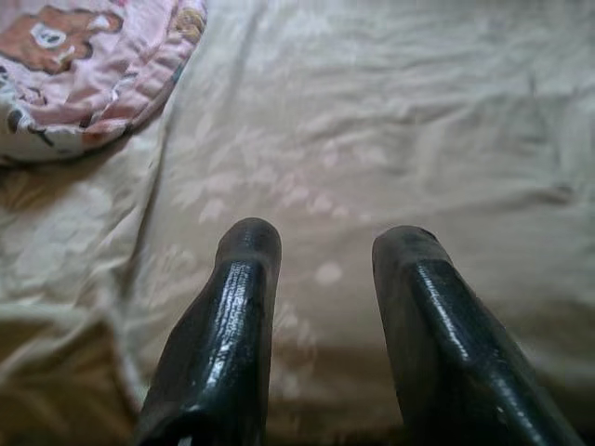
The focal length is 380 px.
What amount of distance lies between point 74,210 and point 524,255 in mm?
426

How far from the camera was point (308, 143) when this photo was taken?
0.409 metres

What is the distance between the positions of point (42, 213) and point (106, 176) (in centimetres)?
7.3

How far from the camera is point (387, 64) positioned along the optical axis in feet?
1.585

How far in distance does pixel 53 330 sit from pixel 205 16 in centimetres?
52.4

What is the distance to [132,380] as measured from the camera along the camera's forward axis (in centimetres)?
28.8

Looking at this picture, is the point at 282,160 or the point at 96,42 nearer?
the point at 282,160

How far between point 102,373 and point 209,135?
0.881 feet

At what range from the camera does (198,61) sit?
531 mm

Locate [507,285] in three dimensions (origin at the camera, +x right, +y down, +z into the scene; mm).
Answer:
(161, 47, 287)

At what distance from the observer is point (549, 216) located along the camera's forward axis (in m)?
0.316

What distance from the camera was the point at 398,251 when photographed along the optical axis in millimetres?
83

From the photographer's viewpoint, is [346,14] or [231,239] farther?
[346,14]

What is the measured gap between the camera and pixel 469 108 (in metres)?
0.410

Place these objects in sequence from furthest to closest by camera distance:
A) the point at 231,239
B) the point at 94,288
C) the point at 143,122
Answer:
1. the point at 143,122
2. the point at 94,288
3. the point at 231,239

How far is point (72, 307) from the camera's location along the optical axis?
30.6cm

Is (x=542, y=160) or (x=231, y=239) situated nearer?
(x=231, y=239)

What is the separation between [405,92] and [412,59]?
7.3 centimetres

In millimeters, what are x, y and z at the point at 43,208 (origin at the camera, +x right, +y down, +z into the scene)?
(-270, -17, 395)

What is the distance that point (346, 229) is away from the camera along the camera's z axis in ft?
1.101

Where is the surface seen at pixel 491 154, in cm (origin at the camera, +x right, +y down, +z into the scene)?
(19.0, -6.9, 36.7)

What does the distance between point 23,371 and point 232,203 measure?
0.216 meters

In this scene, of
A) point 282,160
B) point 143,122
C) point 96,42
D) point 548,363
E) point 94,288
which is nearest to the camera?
point 548,363
